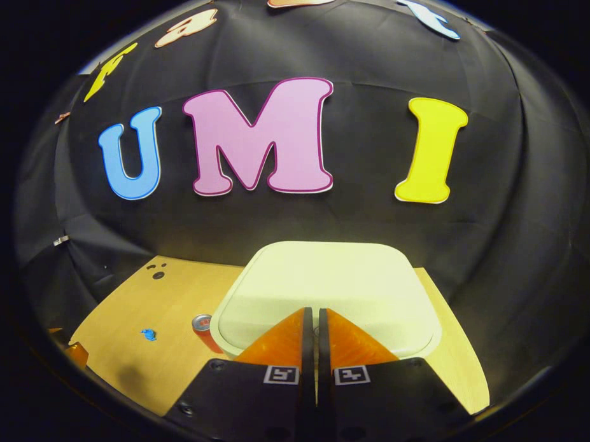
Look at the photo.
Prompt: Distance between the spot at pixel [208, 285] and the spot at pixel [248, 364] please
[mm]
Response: 641

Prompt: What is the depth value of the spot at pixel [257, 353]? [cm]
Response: 8.5

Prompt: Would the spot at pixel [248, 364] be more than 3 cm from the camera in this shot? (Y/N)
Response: Y

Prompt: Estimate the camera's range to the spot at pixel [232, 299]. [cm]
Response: 18.4

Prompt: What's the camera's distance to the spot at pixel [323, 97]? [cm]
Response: 34.5

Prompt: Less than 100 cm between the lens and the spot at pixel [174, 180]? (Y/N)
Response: Y

